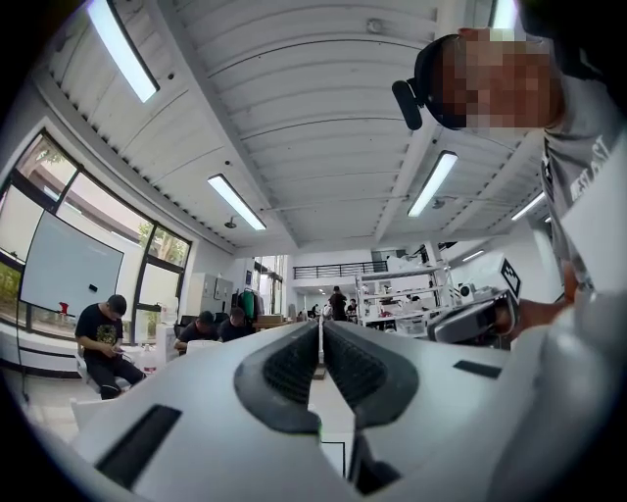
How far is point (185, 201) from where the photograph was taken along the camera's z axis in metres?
2.04

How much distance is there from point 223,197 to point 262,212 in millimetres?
844

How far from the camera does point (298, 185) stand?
2026mm

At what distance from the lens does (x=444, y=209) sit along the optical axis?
2.47 metres

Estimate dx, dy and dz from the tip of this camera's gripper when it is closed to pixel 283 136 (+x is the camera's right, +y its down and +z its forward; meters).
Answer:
(-0.354, -1.253, 1.215)

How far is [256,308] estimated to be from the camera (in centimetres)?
398.1

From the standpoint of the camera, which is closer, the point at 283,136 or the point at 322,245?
the point at 283,136

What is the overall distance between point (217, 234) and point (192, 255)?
819mm

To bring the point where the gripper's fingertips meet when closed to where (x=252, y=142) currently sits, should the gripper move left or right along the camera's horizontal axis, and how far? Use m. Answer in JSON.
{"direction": "left", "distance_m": 0.711}

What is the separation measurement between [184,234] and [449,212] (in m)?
5.69

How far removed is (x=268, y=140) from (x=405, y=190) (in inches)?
74.20

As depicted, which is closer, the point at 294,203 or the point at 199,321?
the point at 199,321

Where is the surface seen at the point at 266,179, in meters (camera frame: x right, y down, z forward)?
(-0.681, -0.968, 1.877)

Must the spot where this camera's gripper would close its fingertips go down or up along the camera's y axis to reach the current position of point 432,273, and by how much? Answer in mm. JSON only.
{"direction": "down", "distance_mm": 508}

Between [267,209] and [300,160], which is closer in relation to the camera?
[300,160]

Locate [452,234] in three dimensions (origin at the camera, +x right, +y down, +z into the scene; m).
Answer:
(3.655, -0.407, 3.150)

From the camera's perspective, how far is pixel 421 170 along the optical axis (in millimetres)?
1670

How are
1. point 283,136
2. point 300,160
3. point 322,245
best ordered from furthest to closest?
1. point 322,245
2. point 300,160
3. point 283,136

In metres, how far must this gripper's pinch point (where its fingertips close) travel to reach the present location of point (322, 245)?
3.58

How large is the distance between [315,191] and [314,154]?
641 mm

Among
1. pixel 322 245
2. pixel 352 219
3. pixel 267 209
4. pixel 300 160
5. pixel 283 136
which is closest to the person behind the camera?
pixel 283 136

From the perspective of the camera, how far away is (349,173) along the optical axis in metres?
1.82

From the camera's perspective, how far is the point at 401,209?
254.5 cm

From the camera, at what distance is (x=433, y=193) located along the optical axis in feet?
5.19

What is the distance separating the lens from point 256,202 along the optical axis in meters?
2.30

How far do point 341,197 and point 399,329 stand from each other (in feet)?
9.03

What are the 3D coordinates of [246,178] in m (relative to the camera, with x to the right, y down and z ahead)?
(-0.845, -0.859, 1.592)
